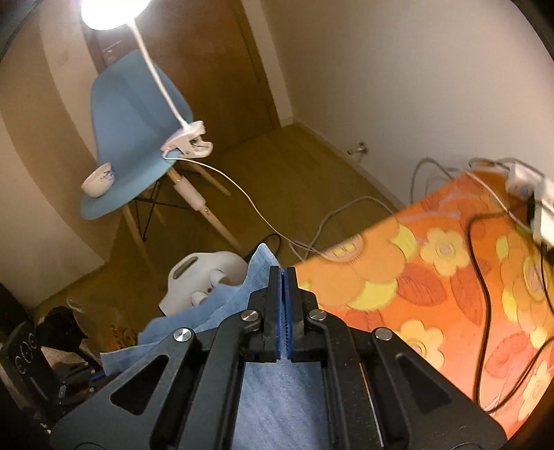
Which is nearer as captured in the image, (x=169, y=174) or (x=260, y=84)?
(x=169, y=174)

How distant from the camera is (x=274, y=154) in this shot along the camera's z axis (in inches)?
43.38

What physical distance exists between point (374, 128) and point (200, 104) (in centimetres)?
91.2

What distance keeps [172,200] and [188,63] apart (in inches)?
29.59

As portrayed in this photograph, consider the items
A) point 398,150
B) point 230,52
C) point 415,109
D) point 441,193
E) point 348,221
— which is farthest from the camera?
point 230,52

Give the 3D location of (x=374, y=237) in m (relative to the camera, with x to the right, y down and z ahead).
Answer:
(0.112, 0.019, 0.235)

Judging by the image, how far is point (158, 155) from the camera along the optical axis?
1.421 feet

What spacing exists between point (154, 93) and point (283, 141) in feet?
2.539

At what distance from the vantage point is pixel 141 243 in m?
0.597

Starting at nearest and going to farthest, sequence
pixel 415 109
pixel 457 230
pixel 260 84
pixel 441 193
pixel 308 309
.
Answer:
1. pixel 308 309
2. pixel 457 230
3. pixel 441 193
4. pixel 415 109
5. pixel 260 84

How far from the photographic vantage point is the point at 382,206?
26.81 inches

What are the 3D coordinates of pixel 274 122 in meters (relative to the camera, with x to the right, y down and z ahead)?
(-0.033, -0.611, 1.226)

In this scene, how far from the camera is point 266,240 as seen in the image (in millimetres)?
737

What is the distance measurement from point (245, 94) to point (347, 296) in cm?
119.1

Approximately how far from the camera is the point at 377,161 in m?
0.662

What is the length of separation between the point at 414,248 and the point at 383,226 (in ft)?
0.166

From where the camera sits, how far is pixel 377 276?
20.1 cm

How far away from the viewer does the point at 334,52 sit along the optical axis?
52.5 centimetres

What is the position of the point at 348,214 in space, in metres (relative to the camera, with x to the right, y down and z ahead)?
(0.235, -0.025, 0.706)

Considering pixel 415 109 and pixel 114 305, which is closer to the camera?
pixel 415 109

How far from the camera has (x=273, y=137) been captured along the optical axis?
124.3cm

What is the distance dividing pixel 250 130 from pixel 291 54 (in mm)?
550
